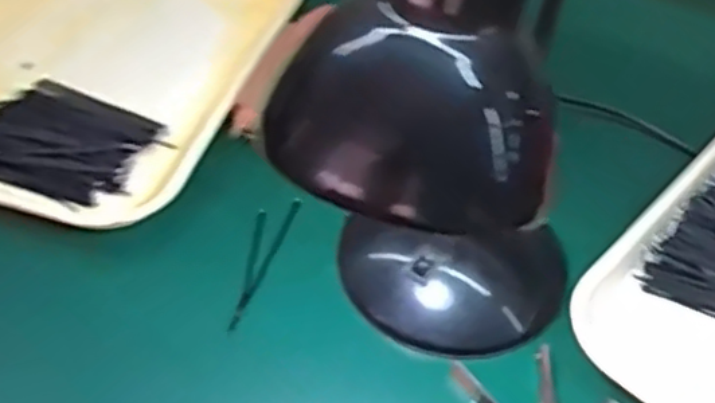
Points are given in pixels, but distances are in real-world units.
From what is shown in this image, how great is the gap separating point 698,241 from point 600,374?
125 millimetres

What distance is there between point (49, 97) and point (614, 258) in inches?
15.08

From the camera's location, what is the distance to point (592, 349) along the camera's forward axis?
0.470 m

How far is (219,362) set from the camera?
575 millimetres

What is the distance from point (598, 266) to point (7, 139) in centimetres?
36.8

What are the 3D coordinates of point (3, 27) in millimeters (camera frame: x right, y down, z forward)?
(-243, -120, 626)

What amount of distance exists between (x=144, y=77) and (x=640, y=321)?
0.377 meters

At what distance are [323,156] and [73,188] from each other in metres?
0.291

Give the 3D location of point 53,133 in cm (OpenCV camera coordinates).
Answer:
(-18.7, -4.2, 55.6)

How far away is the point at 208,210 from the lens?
52.6 cm

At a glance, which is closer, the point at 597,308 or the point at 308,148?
the point at 308,148

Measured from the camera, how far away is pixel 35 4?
0.645m

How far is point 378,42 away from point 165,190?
0.265 meters

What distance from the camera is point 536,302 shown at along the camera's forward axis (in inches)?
19.40

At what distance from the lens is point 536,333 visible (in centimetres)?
48.8

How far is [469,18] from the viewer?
279 mm

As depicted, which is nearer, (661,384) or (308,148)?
(308,148)

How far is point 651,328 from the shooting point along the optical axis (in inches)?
19.25

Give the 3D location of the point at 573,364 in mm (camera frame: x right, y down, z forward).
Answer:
(120, 91, 466)

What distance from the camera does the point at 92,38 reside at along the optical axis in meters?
0.636
